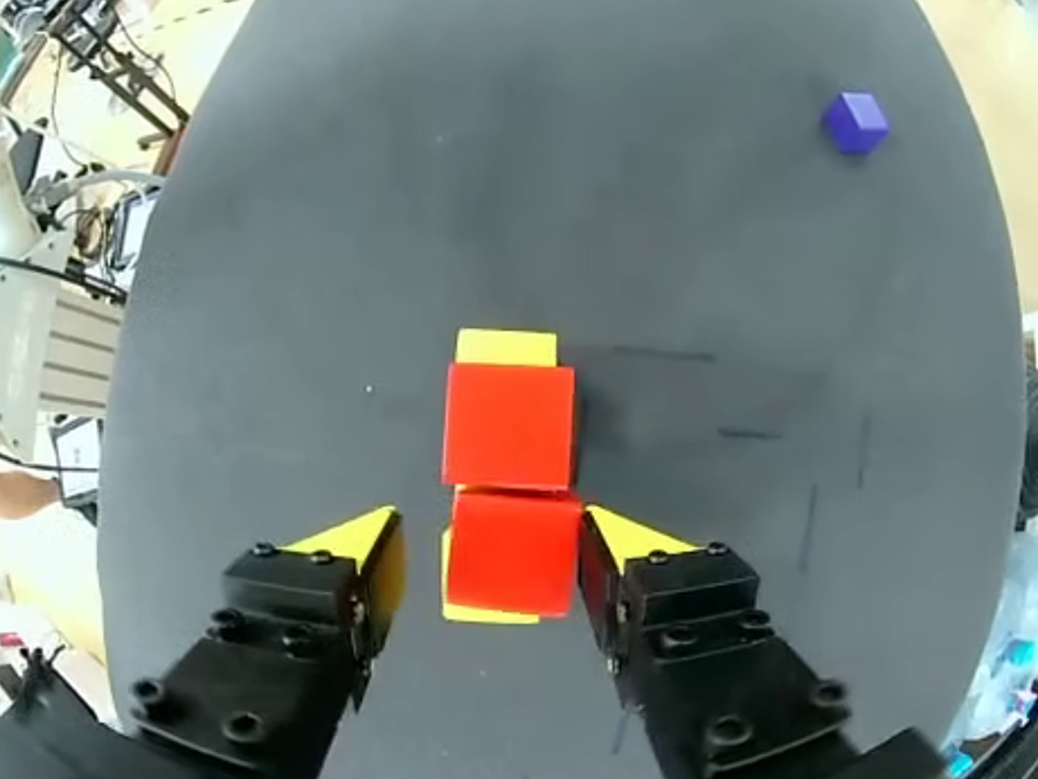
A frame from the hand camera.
Would the small purple cube at x=856, y=122 sit on the left once the photo is rotated through 180 degrees? -> yes
To make 'the small purple cube at x=856, y=122 is ___ the camera than the red cube at x=509, y=413' true, which would you put in the blank, closer to or farther from? -> farther from
If a pointer landed on the red cube at x=509, y=413 when it was meant for the small purple cube at x=856, y=122, which direction would correct it, left or right? -> right
With y measured downward from the top of the image, whose center has the higher y number, the small purple cube at x=856, y=122 or the red cube at x=509, y=413? -> the red cube
If a loop walks image rows from top to bottom, which of the small purple cube at x=856, y=122 or the red cube at x=509, y=413 does it hit first? -> the small purple cube
